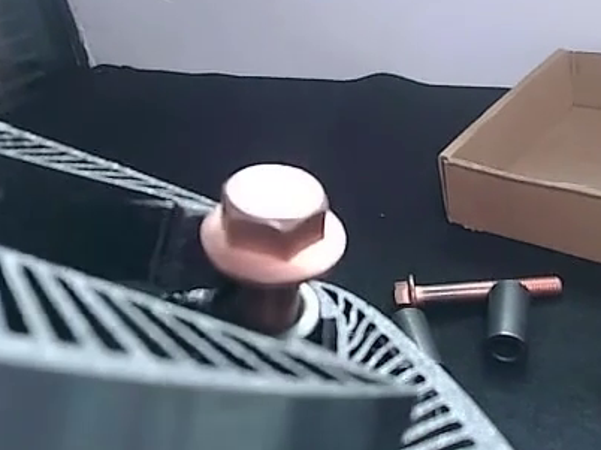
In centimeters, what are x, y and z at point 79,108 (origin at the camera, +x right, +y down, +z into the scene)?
(-24.2, -12.8, 73.1)

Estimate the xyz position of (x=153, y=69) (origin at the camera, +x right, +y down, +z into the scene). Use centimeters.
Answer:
(-16.3, -17.2, 73.6)

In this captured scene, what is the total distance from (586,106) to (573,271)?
0.173m

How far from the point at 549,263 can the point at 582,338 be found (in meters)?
0.050

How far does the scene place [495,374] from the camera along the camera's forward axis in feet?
1.005

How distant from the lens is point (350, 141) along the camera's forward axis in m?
0.517

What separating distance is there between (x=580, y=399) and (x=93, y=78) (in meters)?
0.647

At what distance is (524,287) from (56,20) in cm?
61.4

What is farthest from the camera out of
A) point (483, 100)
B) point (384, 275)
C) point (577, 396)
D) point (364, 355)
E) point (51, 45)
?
point (51, 45)

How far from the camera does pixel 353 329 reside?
0.382 feet

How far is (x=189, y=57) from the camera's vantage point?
0.686 metres

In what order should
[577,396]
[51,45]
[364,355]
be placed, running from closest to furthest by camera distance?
1. [364,355]
2. [577,396]
3. [51,45]

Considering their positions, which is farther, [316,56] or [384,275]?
[316,56]

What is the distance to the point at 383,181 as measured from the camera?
459 millimetres

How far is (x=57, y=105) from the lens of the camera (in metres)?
0.750

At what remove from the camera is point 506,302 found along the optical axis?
31.6cm

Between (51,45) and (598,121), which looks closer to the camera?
(598,121)

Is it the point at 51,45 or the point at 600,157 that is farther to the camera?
the point at 51,45

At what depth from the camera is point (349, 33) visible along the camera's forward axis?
0.563 meters

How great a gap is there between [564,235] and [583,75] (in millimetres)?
171

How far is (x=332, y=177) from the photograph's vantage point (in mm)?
478

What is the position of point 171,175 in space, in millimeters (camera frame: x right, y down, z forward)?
(-103, -39, 537)
